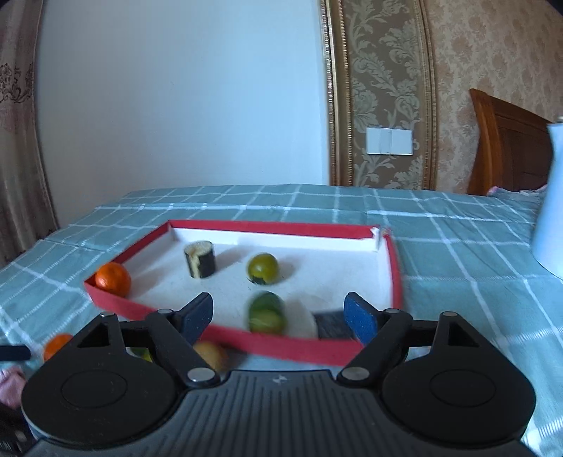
distance camera pixel (287,368)
(a) 0.179 metres
(b) 0.253 metres
=> a
What depth would a depth sensor at the camera report for pixel (337,213)?
(a) 1.597 metres
(b) 0.459 metres
(c) 0.856 metres
=> b
Quick sanity check: pixel (222,42) more than 0.41 metres out from the camera?
(a) Yes
(b) No
=> a
What's the camera's distance to pixel (172,334)?
(a) 0.072 metres
(b) 0.015 metres
(c) 0.033 metres
=> a
Between pixel (172,334) and pixel (337,213), what's the distance?
(a) 0.277 metres
(b) 0.185 metres
(c) 0.416 metres
=> c
Is the gap between the camera and pixel (455,60) smaller than 0.37 metres?
(a) Yes
(b) No
=> b
How far from the camera would you say pixel (228,184) is?
(a) 1.490 metres
(b) 0.912 metres
=> b
Check whether the distance from the camera to pixel (231,149) exceeds 1.1 metres.
(a) No
(b) Yes
=> a
